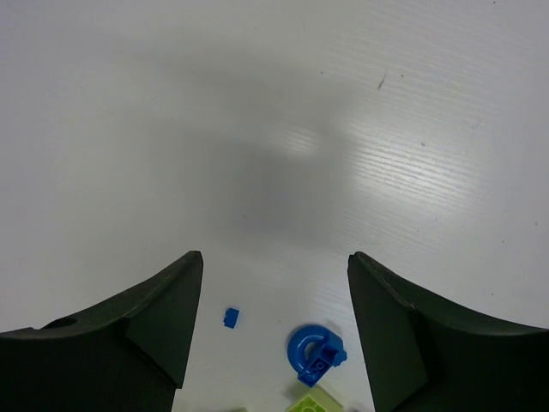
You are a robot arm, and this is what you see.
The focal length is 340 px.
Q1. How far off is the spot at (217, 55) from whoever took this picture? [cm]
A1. About 26.7 centimeters.

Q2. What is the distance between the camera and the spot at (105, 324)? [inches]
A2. About 2.8 inches.

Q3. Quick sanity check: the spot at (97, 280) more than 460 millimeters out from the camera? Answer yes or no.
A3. No.

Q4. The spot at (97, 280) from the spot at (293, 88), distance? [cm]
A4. About 25.6 centimeters.

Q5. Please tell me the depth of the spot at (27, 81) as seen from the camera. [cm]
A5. About 28.9 centimeters.

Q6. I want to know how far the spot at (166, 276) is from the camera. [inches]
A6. About 4.4 inches.

